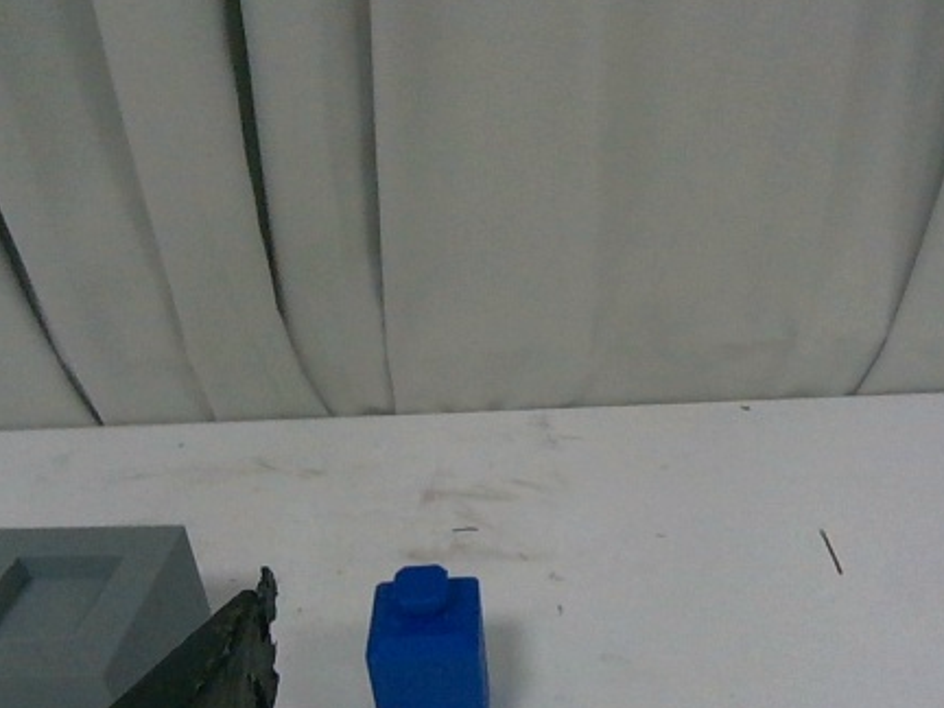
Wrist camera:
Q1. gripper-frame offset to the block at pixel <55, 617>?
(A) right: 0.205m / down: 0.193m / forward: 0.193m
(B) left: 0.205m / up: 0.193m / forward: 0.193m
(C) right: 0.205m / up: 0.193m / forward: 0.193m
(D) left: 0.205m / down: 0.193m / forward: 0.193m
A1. D

